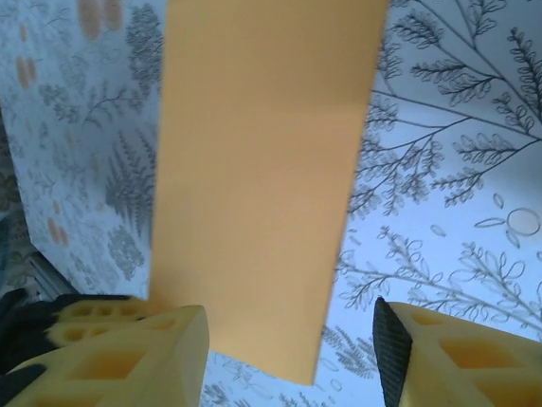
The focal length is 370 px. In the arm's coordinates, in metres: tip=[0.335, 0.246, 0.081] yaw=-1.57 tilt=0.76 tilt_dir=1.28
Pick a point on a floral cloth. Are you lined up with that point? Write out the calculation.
Floral cloth: at (468, 222)
Where the gripper would land if lowered vertically: (412, 237)
Error right in the image ≈ 0.020 m
Error up in the image ≈ 0.010 m
Image right, in the arm's axes = (cos(yaw), sin(yaw)) = (cos(-1.57), sin(-1.57)) = (0.001, -1.000)
Image up, in the arm's axes = (-sin(yaw), cos(yaw)) = (1.000, 0.001)
Move = error right × image right + error up × image up = 0.020 × (0.001, -1.000) + 0.010 × (1.000, 0.001) = (0.010, -0.020) m
Goal = tip + move = (0.335, 0.246) + (0.010, -0.020) = (0.345, 0.226) m
Distance to move = √(0.010² + (-0.020)²) = 0.022 m
Lined up (within 0.02 m)? 0.022 ≥ 0.02, so no
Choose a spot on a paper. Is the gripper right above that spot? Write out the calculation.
Paper: at (270, 53)
Where the gripper would land if lowered vertically: (412, 237)
Error right in the image ≈ -0.055 m
Error up in the image ≈ 0.070 m
Image right, in the arm's axes = (cos(yaw), sin(yaw)) = (cos(-1.57), sin(-1.57)) = (0.001, -1.000)
Image up, in the arm's axes = (-sin(yaw), cos(yaw)) = (1.000, 0.001)
Move = error right × image right + error up × image up = -0.055 × (0.001, -1.000) + 0.070 × (1.000, 0.001) = (0.070, 0.055) m
Goal = tip + move = (0.335, 0.246) + (0.070, 0.055) = (0.405, 0.301) m
Distance to move = √(0.070² + 0.055²) = 0.089 m
Lined up (within 0.02 m)? 0.089 ≥ 0.02, so no
